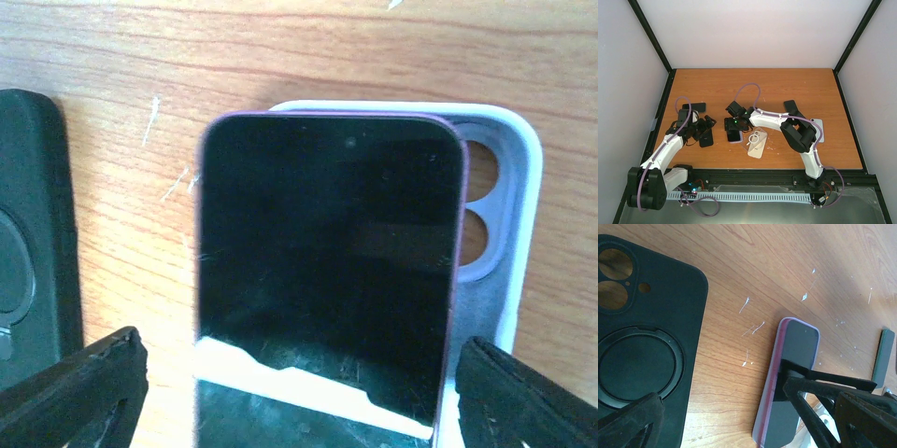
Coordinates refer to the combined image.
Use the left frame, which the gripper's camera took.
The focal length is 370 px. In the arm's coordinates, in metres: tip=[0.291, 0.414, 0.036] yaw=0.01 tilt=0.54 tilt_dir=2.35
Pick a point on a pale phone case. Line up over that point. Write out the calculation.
Pale phone case: at (510, 213)
Spot straight below the gripper: (311, 338)
Gap right in the image: about 0.048 m
Gap up in the image: about 0.035 m
Image right, in the arm's axes = (cos(yaw), sin(yaw)) = (cos(0.01), sin(0.01)) = (1.000, 0.010)
Image up, in the arm's axes = (-sin(yaw), cos(yaw)) = (-0.010, 1.000)
Move = gap right * image right + gap up * image up = 0.048 * (1.000, 0.010) + 0.035 * (-0.010, 1.000) = (0.048, 0.035) m
New position = tip + move = (0.291, 0.414) + (0.048, 0.035) = (0.339, 0.449) m
Distance to move = sqrt(0.048^2 + 0.035^2) = 0.059 m
Already lined up (within 0.02 m)? 0.059 >= 0.02, so no
